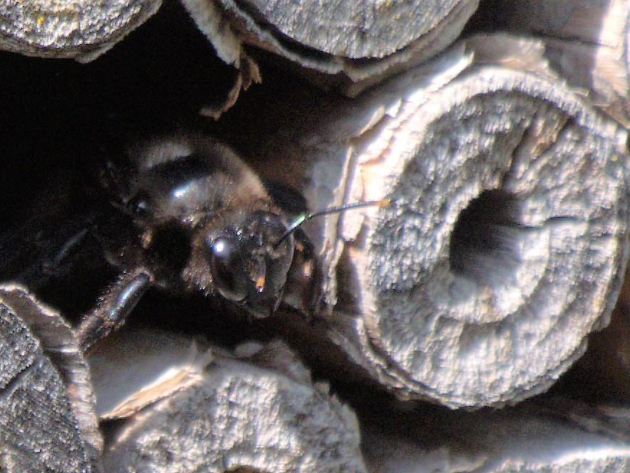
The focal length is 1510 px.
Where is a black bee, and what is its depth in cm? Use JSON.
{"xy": [204, 233], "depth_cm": 10.2}
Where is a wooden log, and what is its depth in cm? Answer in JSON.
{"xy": [462, 222], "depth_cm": 10.2}
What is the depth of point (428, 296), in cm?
9.5
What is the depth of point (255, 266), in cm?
9.6
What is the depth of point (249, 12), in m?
0.085
